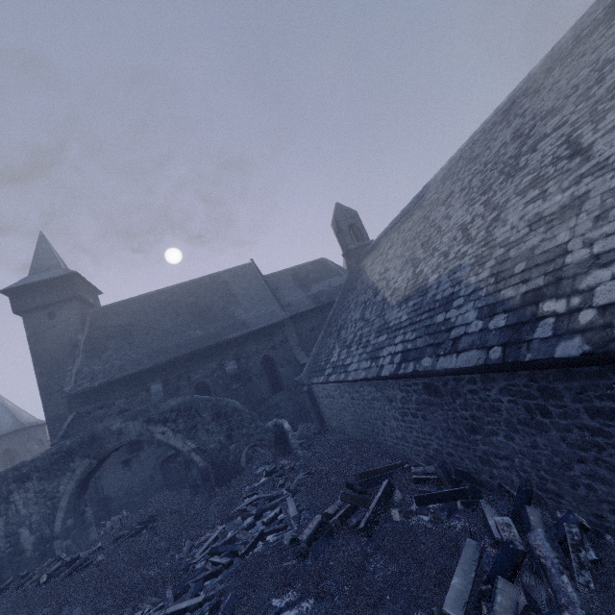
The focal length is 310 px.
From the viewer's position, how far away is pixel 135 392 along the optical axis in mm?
17953

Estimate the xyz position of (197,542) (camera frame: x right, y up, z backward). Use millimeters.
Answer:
(-3357, -7169, -9383)

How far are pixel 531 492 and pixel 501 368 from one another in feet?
7.45

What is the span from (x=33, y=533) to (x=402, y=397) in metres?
15.7

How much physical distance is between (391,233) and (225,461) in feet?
44.2

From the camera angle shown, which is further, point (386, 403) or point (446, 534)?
point (386, 403)

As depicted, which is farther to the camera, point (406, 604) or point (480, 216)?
point (480, 216)

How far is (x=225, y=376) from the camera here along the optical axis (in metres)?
19.2

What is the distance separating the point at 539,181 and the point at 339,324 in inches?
453

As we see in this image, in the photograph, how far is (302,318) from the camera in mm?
21656

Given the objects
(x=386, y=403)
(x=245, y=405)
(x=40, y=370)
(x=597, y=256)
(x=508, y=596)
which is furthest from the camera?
(x=40, y=370)

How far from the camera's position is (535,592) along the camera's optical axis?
3717 mm

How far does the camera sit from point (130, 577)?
871cm

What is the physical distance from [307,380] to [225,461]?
6.01 metres

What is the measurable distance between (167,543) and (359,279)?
1384 centimetres

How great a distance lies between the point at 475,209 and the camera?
7852 mm

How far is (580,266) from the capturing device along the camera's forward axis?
161 inches

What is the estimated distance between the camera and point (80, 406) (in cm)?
1720

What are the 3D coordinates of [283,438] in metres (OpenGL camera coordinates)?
(-1.11, -6.17, -14.46)

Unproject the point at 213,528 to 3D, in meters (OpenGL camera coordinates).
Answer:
(-2.99, -7.07, -9.81)

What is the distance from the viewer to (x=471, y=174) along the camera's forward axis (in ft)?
30.9

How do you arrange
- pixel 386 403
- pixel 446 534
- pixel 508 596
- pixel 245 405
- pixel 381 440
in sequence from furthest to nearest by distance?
pixel 245 405 → pixel 381 440 → pixel 386 403 → pixel 446 534 → pixel 508 596
